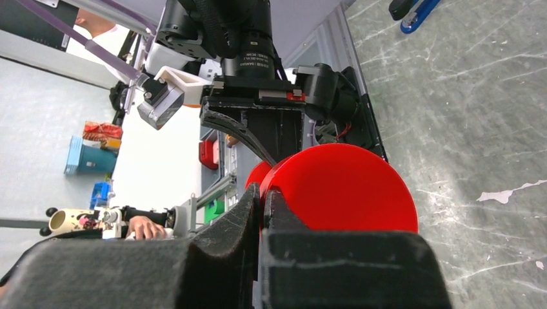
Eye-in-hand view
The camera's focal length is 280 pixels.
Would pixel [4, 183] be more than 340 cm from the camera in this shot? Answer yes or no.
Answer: no
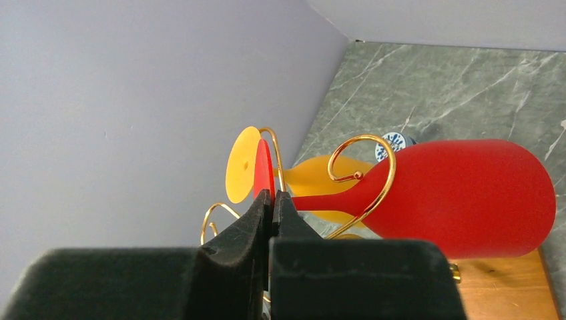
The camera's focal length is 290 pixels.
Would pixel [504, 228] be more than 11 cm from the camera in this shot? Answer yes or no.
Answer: yes
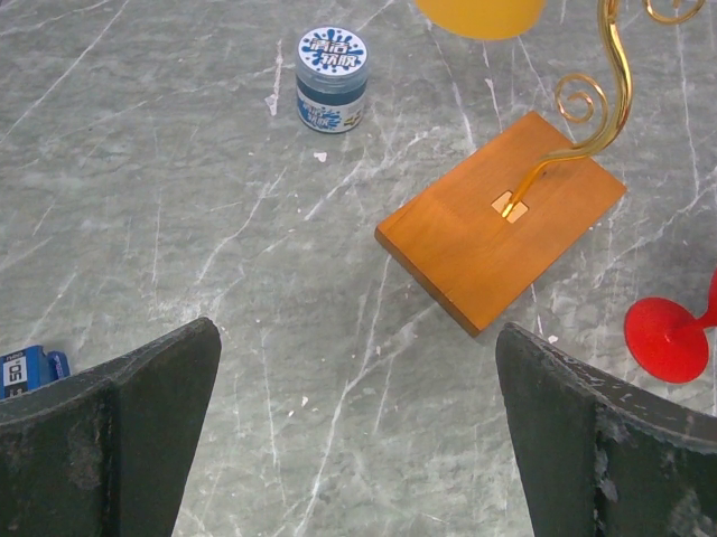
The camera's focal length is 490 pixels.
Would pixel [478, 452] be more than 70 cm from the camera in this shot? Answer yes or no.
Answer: no
